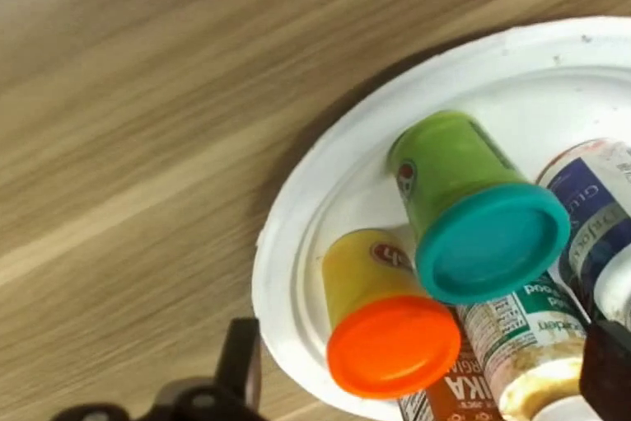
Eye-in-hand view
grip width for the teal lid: 4.9 cm.
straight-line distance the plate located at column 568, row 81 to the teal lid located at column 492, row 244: 6.7 cm.
